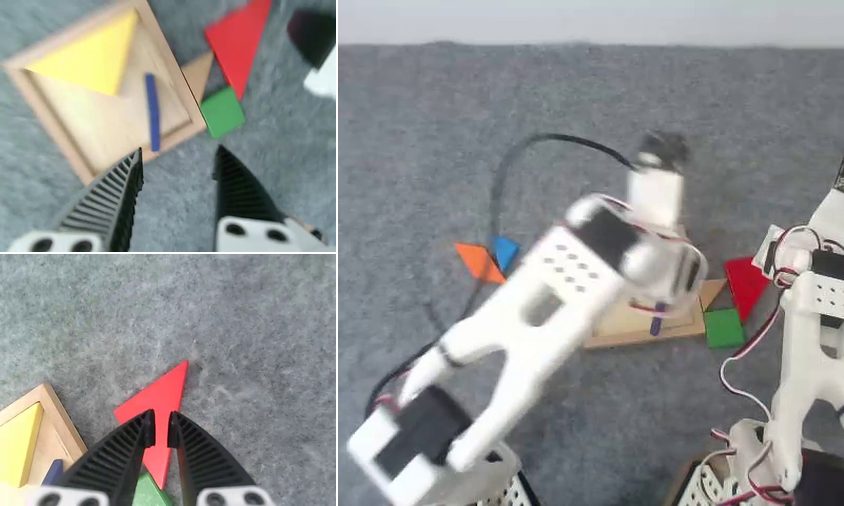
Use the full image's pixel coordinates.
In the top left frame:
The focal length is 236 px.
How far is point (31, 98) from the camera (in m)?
0.189
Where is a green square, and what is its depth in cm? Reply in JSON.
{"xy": [221, 111], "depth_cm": 21.8}
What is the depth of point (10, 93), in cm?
19.4
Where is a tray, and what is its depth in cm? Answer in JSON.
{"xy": [170, 65], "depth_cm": 20.8}
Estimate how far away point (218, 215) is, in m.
0.082
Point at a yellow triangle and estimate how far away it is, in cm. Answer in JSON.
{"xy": [92, 58], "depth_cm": 19.0}
